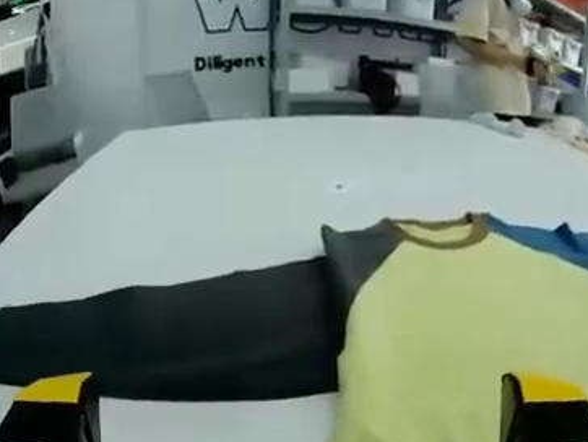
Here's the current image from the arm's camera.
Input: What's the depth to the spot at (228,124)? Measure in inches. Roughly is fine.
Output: Roughly 37 inches from the viewpoint.
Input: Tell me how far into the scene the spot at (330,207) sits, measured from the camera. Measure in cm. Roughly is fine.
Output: 42 centimeters, roughly.
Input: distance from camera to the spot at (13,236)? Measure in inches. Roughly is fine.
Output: About 14 inches from the camera.
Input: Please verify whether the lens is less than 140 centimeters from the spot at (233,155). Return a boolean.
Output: True
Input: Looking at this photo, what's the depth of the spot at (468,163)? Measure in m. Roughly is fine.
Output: It's roughly 0.61 meters from the lens.
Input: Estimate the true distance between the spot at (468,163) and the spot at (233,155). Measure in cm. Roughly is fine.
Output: Roughly 46 centimeters in a straight line.
